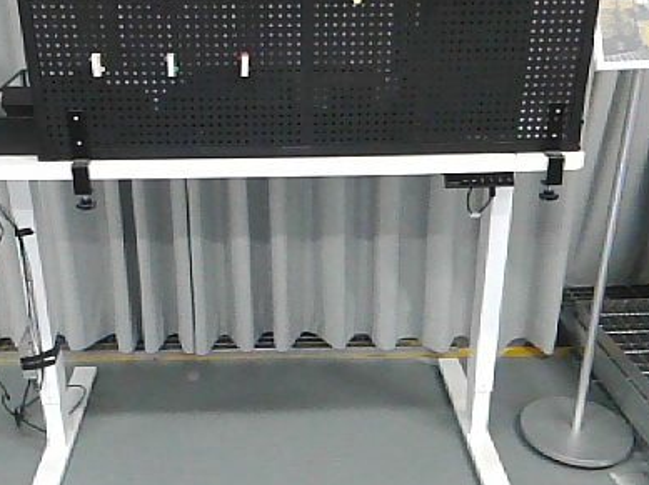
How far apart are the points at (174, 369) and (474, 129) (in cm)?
126.1
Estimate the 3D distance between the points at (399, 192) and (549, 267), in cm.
48.2
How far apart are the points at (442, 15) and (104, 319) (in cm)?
142.6
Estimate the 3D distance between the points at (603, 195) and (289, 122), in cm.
133.1
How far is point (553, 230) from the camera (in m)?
2.296
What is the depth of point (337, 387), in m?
2.338
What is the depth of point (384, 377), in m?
2.406
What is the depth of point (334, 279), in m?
2.328
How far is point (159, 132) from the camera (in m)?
1.468
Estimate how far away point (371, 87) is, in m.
1.452
